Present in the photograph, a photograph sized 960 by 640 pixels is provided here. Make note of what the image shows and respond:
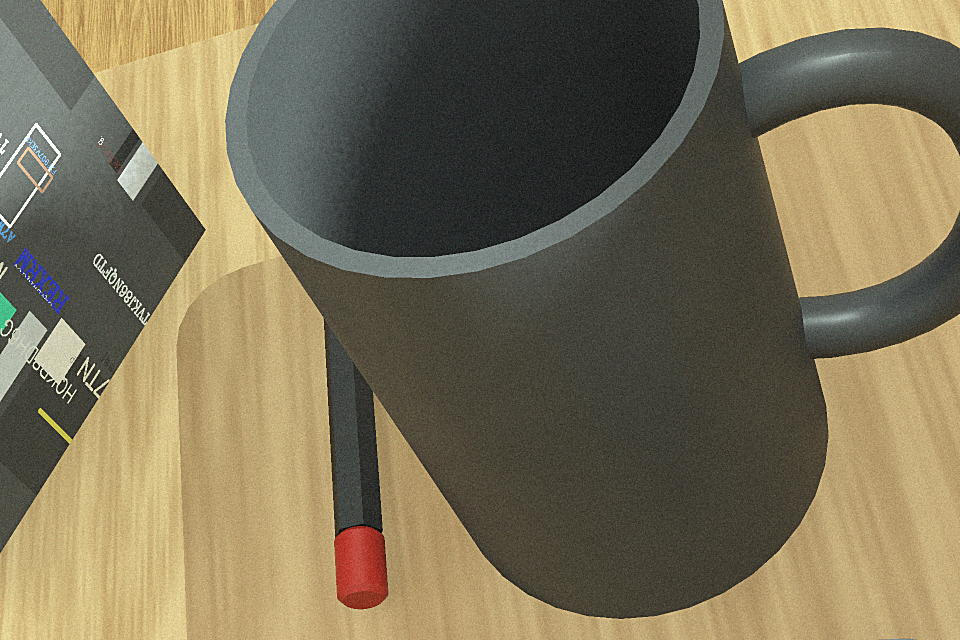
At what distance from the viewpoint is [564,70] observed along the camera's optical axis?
0.265 metres

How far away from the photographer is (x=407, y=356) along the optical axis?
8.70 inches

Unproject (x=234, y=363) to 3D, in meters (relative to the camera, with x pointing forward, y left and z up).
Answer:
(0.336, 0.048, -0.009)

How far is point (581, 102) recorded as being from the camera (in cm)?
27.1

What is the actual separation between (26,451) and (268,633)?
0.208 ft

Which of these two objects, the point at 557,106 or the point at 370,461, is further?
the point at 370,461

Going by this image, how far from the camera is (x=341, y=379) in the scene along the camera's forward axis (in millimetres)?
316

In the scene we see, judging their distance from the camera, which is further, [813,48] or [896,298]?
[896,298]

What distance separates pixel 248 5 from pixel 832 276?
1.422 metres

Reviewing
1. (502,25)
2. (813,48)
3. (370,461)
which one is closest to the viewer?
(813,48)

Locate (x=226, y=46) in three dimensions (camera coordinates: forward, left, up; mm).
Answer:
(388, 58, 62)

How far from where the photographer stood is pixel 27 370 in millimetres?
321

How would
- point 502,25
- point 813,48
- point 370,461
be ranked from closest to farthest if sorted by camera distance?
point 813,48, point 502,25, point 370,461

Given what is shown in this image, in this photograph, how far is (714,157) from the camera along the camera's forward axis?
21.0 centimetres

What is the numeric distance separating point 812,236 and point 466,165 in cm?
7.3

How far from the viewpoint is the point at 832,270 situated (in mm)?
307

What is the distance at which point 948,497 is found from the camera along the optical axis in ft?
0.909

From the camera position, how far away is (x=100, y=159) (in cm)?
32.4

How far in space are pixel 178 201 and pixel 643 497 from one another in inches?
5.50

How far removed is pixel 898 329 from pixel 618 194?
0.084 meters

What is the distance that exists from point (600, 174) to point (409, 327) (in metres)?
0.082

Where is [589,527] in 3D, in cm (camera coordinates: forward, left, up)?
(25.5, -1.6, -3.1)
